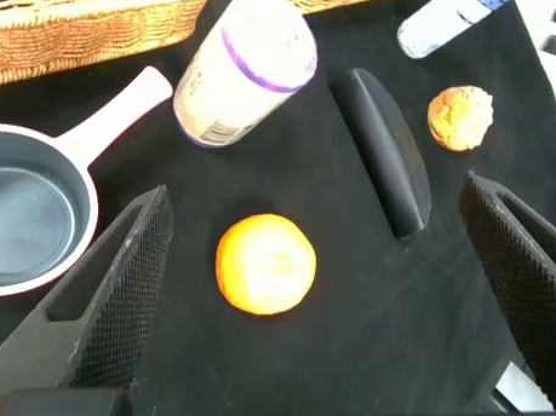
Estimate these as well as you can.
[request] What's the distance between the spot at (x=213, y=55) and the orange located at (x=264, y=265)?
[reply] 140 millimeters.
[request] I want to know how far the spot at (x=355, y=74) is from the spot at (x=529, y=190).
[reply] 361 millimeters.
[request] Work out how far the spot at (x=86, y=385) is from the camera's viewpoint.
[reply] 71 millimeters.
